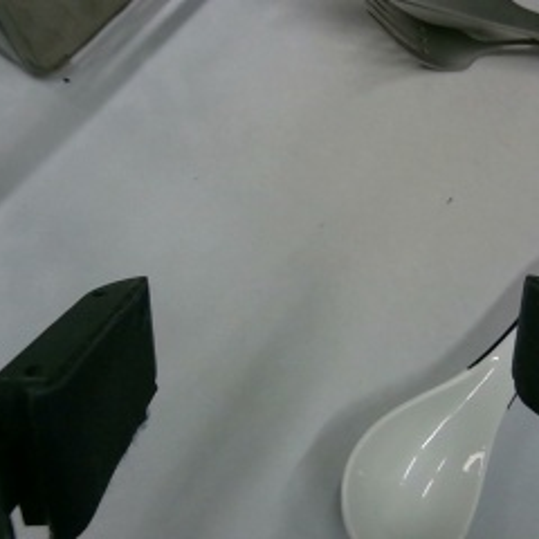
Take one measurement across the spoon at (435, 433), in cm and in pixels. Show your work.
Actual span ≈ 3.7 cm
Endpoints: (386, 417), (488, 451)
Apparent span = sqrt((488 - 386)^2 + (451 - 417)^2) = 108 px
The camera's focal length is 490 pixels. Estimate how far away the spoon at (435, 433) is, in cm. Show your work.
Depth = focal length * actual span / apparent span = 490 * 3.7 / 108 = 16.8 cm
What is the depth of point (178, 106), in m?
0.195
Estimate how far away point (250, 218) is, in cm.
18.5
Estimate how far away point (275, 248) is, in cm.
18.3
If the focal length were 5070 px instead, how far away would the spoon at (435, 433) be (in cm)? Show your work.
Depth = focal length * actual span / apparent span = 5070 * 3.7 / 108 = 173.7 cm
